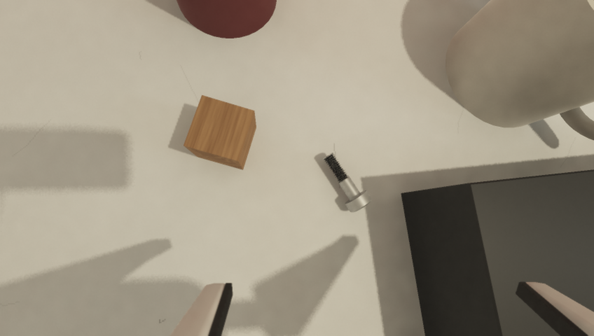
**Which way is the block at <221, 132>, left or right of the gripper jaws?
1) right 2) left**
2)

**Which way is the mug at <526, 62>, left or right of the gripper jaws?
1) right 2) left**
1)

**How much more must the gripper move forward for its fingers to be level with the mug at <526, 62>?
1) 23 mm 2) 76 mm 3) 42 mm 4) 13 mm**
2)

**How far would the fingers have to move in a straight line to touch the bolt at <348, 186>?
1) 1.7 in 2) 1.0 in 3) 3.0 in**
3)

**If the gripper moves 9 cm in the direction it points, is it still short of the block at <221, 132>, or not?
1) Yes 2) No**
2)

